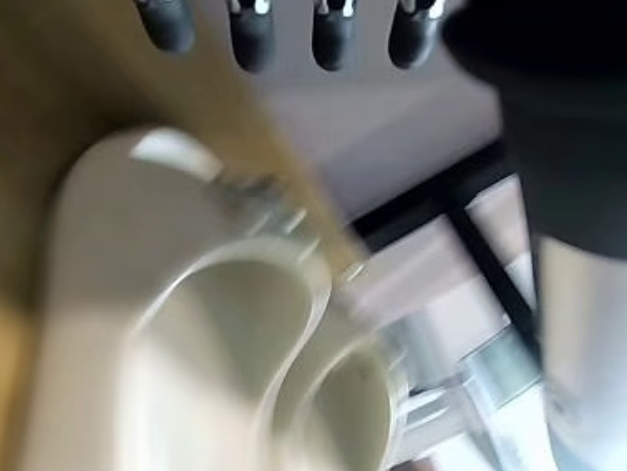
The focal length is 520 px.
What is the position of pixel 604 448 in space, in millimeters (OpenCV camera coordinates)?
(58, 43, 104)

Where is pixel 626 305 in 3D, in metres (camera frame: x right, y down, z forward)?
(0.046, 0.010, 0.076)

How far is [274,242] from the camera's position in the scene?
0.596ft

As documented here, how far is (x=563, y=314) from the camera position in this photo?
84 millimetres

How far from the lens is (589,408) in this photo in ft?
0.314

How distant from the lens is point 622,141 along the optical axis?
0.199 feet

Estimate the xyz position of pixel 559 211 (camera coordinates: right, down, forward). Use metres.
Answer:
(0.034, -0.003, 0.072)

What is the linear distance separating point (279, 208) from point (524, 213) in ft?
0.397

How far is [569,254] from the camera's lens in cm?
7.6

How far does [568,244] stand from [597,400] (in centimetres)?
3.7

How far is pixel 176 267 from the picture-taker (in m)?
0.156

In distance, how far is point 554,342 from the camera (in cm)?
9.0

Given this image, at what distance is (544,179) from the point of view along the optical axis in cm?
7.0

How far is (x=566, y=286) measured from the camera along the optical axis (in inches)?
3.14
